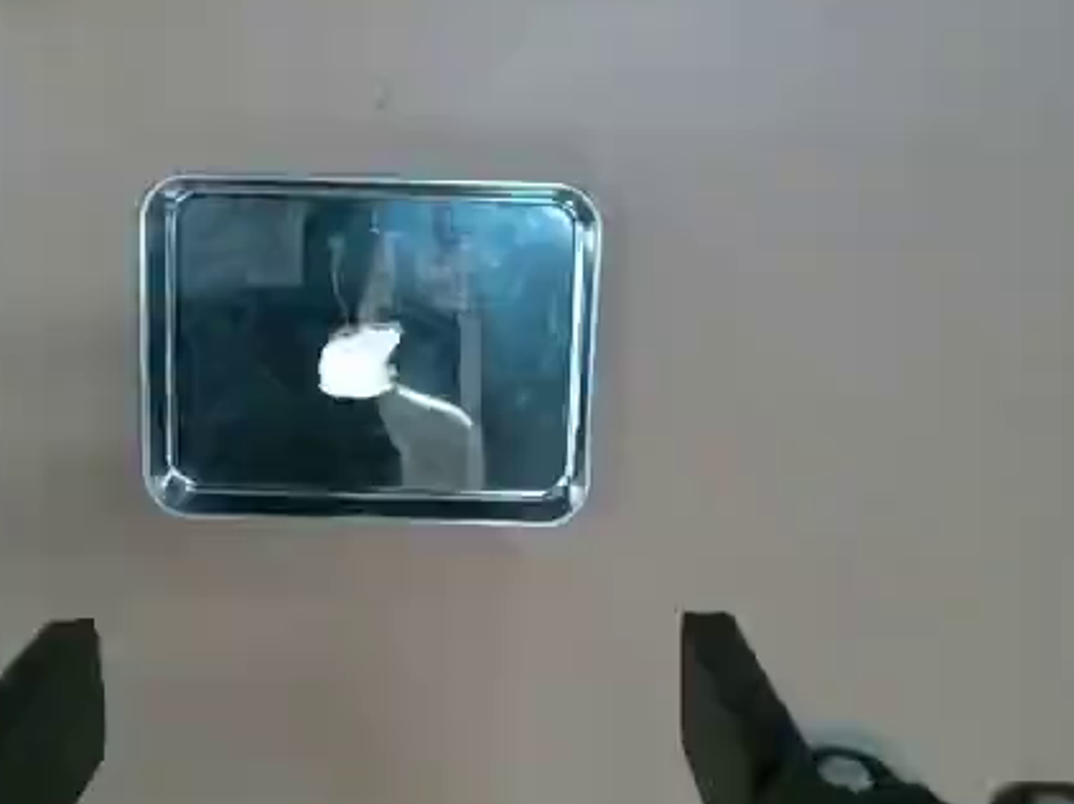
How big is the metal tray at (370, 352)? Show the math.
Physical size ~ 26.7 cm
Edges: (142, 343), (590, 355)
Apparent size = sqrt((590 - 142)**2 + (355 - 343)**2) = 448 px
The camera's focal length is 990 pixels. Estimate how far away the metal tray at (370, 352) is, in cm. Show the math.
Depth = focal length * physical size / apparent size = 990 * 26.7 / 448 = 59.0 cm
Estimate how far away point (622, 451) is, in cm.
60.2
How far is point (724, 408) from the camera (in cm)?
59.9
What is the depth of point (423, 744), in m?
0.62
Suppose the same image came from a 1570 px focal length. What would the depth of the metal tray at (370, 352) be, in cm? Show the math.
Depth = focal length * physical size / apparent size = 1570 * 26.7 / 448 = 93.6 cm
